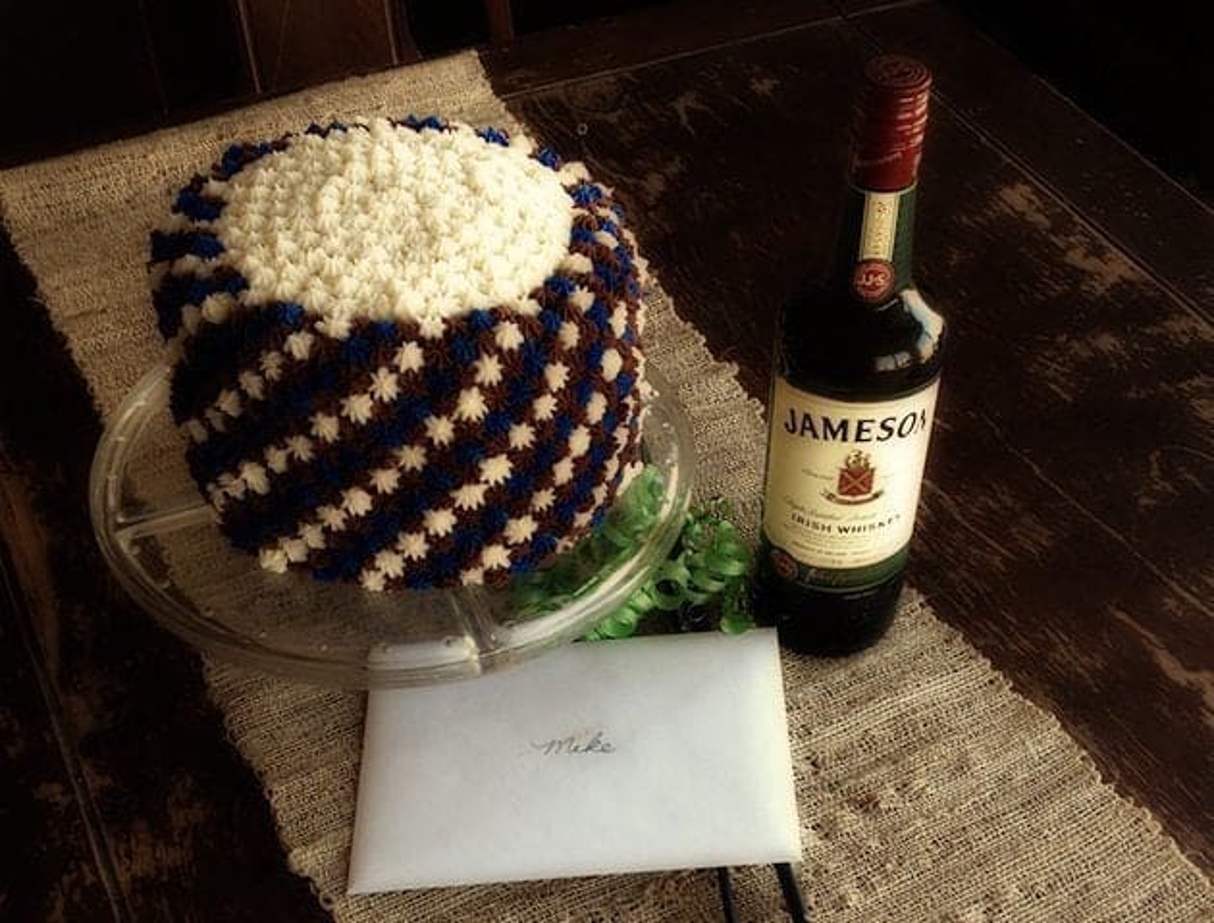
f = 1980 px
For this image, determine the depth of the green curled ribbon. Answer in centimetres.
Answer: About 98.9 centimetres
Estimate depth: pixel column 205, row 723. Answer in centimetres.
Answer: About 96.6 centimetres
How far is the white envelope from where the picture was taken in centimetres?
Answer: About 91.8 centimetres
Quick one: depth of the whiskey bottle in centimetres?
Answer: About 86.3 centimetres
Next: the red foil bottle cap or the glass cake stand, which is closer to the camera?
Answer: The red foil bottle cap
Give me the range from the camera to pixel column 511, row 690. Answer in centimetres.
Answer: About 95.1 centimetres
